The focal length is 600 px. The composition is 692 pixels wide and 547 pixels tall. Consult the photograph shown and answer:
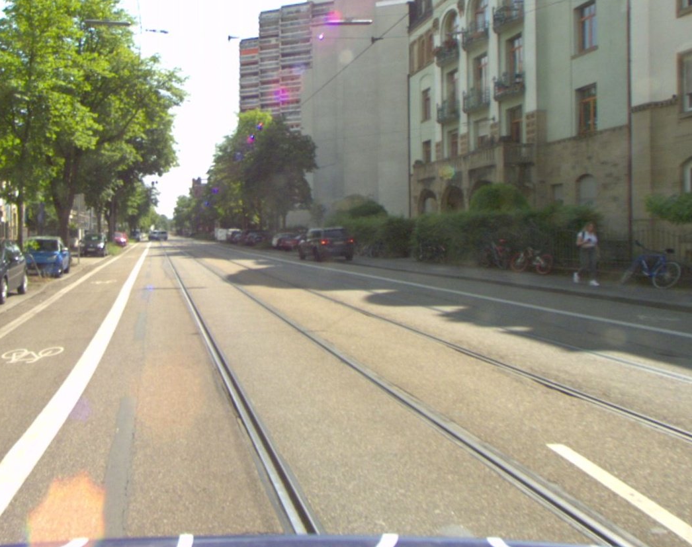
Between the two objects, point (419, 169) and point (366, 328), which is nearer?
point (366, 328)

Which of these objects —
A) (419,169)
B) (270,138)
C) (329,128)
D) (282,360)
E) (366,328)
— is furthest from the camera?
(329,128)

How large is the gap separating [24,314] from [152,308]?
109 inches

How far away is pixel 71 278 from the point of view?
68.0 ft

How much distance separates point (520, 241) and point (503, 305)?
10666 millimetres

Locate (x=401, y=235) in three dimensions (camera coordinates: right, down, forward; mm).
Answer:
(2420, -1972, 32117)

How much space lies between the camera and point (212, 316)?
37.0ft

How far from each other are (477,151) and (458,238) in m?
8.05

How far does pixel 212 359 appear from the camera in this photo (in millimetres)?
7699

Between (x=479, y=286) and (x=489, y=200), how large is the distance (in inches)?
314

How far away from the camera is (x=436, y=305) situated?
13.9m

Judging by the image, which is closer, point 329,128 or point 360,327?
point 360,327

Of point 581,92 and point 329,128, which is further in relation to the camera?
point 329,128

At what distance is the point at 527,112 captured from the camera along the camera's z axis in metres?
31.0

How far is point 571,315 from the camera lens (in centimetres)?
1308

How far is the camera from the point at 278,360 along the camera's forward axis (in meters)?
7.80

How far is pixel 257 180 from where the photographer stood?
58747 millimetres

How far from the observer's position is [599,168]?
1084 inches

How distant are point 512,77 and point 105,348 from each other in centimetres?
2895

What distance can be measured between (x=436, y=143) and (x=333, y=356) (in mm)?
34504

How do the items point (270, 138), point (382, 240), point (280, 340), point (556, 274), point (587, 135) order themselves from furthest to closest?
point (270, 138) > point (382, 240) > point (587, 135) > point (556, 274) > point (280, 340)

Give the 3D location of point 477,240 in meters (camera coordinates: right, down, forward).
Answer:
(4.46, -1.28, 24.20)

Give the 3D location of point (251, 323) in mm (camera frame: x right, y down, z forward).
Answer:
(-1734, 880, 10620)
